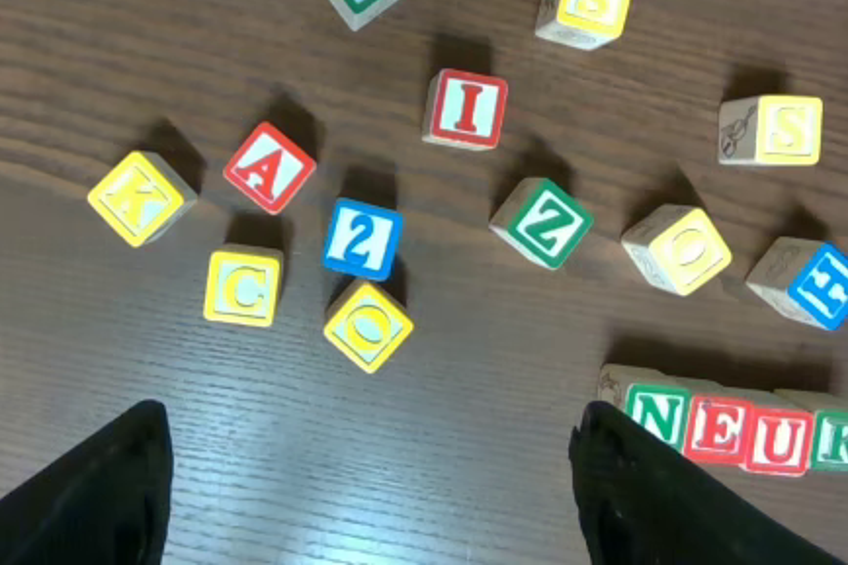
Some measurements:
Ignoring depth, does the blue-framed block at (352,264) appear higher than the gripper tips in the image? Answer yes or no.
Yes
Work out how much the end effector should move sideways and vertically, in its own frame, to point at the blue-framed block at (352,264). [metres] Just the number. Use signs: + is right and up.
-0.006, -0.068
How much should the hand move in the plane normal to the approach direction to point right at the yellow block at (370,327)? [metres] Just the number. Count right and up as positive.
0.002, -0.093
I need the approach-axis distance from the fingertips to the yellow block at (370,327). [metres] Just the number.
0.155
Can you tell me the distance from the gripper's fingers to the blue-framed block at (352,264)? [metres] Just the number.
0.178
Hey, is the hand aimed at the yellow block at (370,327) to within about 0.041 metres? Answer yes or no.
No
